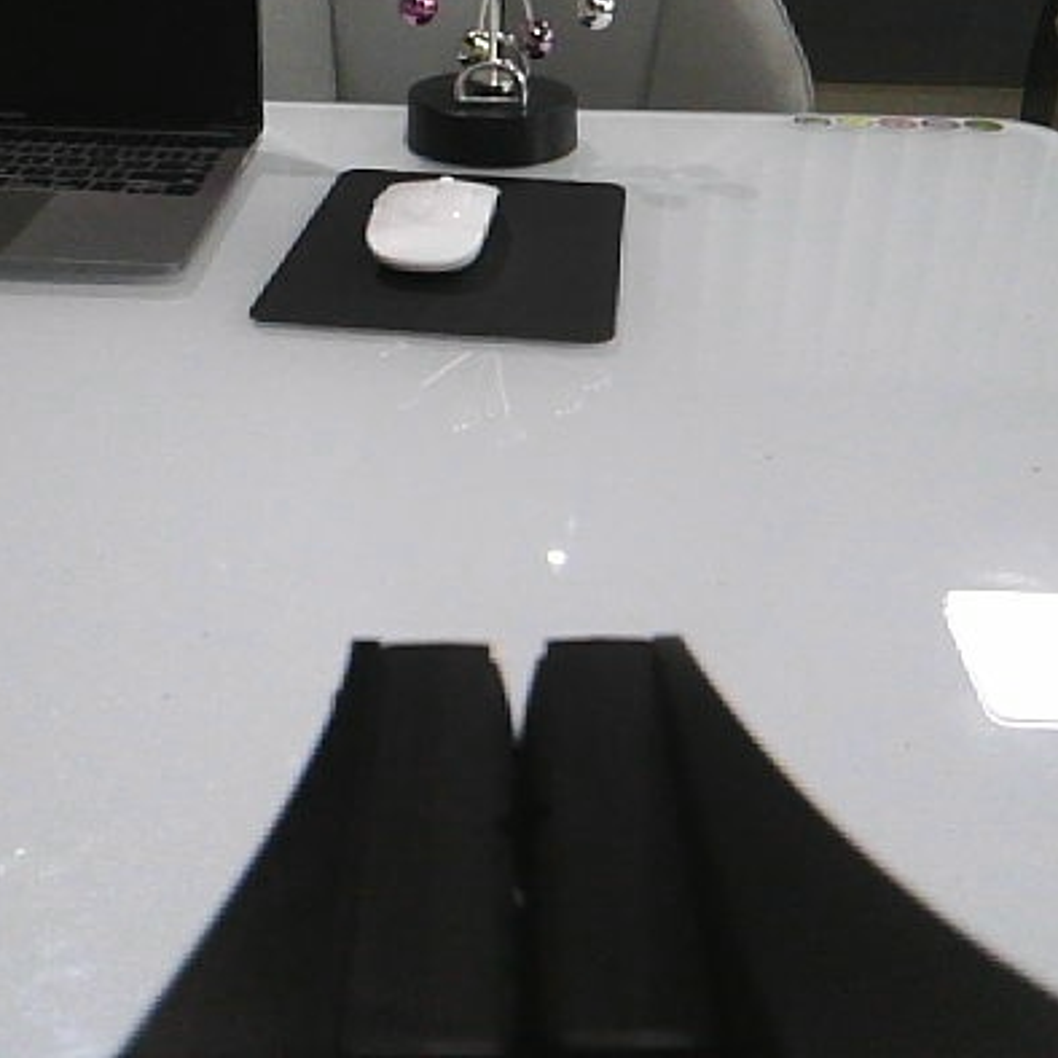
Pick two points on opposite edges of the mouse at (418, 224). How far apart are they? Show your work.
Physical size ≈ 6.0 cm
Opposite edges: (367, 220), (490, 231)
Size in the image = √((490 − 367)² + (231 − 220)²) = 123 px
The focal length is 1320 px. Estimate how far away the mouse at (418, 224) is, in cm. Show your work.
Distance = focal length × physical size / size in the image = 1320 × 6.0 / 123 = 64.4 cm
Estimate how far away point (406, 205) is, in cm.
65.3
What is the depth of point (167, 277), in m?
0.629
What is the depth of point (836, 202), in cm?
74.2
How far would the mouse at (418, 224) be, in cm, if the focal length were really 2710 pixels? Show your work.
Distance = focal length × physical size / size in the image = 2710 × 6.0 / 123 = 132.2 cm
